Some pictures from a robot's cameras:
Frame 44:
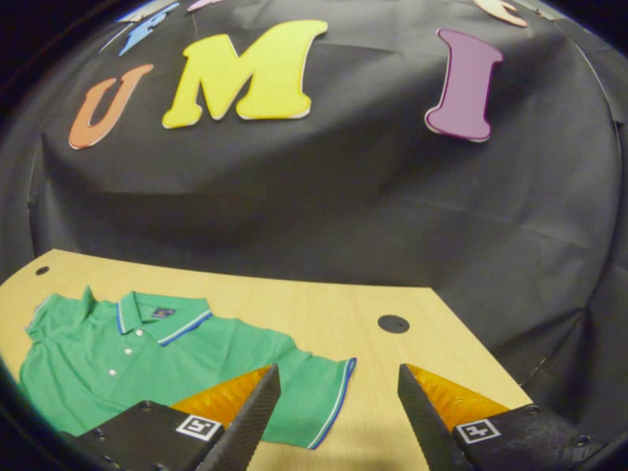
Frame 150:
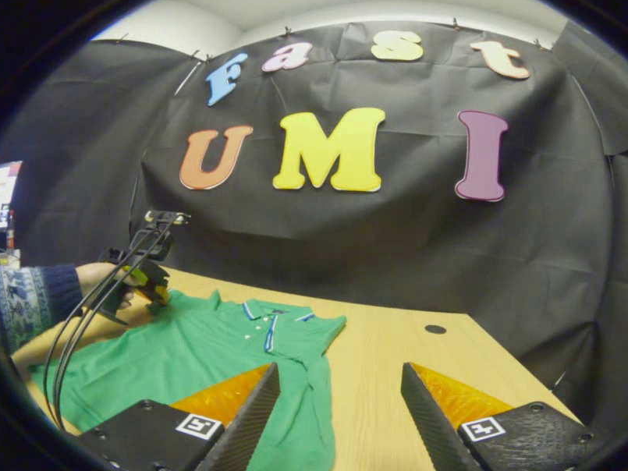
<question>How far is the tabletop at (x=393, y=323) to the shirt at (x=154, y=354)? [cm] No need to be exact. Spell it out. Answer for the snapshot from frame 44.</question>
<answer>thirty-eight centimetres</answer>
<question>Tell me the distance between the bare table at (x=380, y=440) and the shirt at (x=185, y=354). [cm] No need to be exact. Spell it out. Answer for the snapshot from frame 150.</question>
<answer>thirty-three centimetres</answer>
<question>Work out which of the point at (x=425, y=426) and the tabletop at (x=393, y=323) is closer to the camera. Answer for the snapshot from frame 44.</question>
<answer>the point at (x=425, y=426)</answer>
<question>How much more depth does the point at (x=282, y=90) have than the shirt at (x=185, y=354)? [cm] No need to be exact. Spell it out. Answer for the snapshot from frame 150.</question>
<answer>fifty centimetres</answer>
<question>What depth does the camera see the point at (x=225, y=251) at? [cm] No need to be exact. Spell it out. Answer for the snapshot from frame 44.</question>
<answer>fifty-four centimetres</answer>
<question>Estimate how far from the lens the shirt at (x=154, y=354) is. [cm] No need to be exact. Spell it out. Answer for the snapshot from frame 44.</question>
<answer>twenty-four centimetres</answer>
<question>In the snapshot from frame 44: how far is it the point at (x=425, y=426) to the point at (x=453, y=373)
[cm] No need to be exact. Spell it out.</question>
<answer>twenty-six centimetres</answer>
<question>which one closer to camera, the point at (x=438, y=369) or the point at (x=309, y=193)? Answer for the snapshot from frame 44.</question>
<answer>the point at (x=438, y=369)</answer>
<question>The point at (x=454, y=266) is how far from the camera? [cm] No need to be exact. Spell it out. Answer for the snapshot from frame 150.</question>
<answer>sixty-three centimetres</answer>
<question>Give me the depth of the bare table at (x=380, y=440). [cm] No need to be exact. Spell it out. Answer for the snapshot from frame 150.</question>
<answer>eighteen centimetres</answer>
